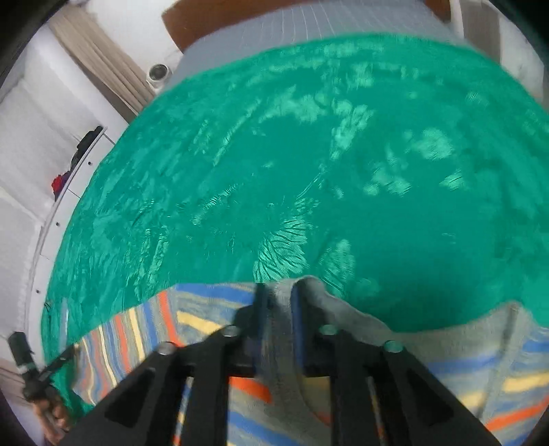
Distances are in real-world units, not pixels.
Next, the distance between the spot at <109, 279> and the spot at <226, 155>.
220 mm.
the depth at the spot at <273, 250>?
145 mm.
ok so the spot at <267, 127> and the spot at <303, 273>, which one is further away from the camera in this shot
The spot at <267, 127>.
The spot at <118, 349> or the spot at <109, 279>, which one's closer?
The spot at <118, 349>.
